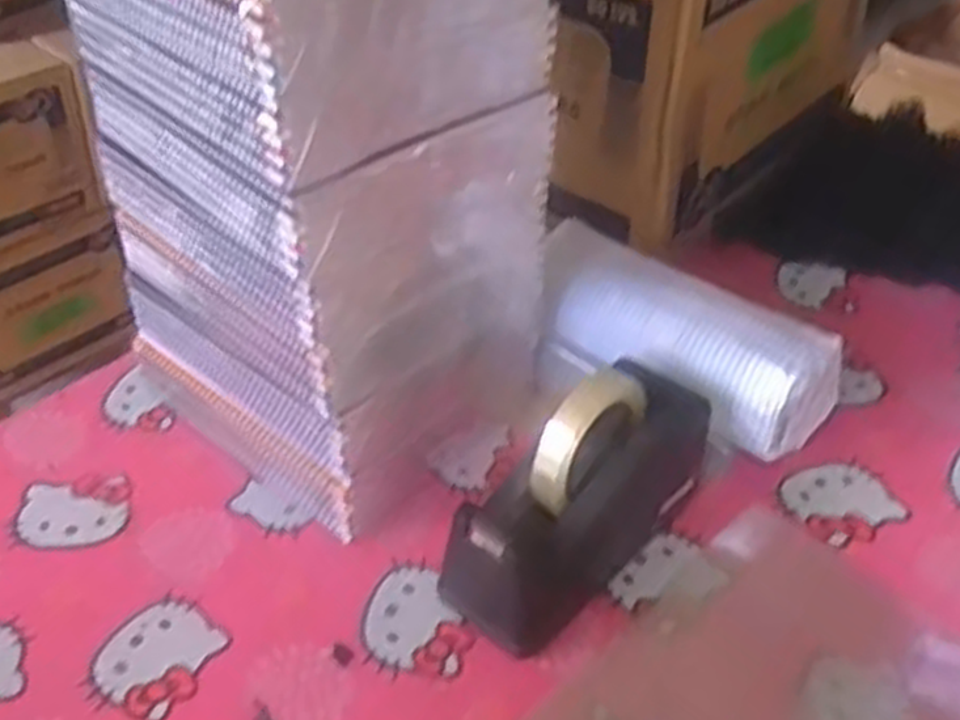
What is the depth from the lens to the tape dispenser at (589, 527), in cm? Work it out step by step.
Edge pixels: (687, 387), (462, 619)
Actual size across the view ≈ 21.3 cm
Apparent size = √((687 − 462)² + (619 − 387)²) = 323 px
Focal length ≈ 1050 px
Distance from the camera = focal length × actual size ÷ apparent size = 1050 × 21.3 ÷ 323 = 69.2 cm
